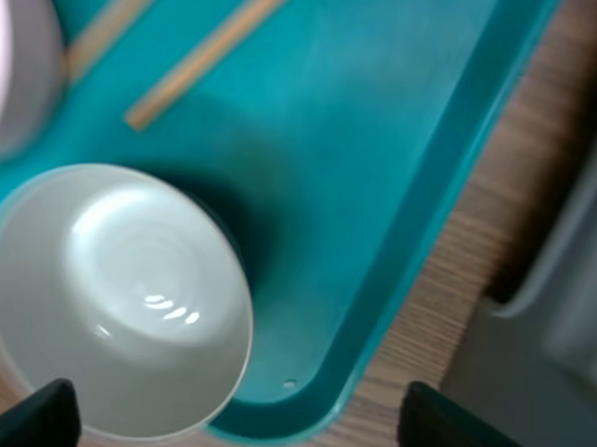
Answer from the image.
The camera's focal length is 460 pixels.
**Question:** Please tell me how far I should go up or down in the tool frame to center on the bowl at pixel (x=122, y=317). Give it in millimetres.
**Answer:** 57 mm down

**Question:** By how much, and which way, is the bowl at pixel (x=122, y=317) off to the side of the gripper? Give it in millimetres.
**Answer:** 57 mm left

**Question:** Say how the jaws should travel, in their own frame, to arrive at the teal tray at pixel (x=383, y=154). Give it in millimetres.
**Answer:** 59 mm right, 24 mm up, 114 mm forward

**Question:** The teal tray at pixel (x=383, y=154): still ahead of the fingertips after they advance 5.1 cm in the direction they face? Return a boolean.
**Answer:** true

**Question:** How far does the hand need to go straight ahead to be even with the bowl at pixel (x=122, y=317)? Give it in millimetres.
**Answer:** roughly 115 mm

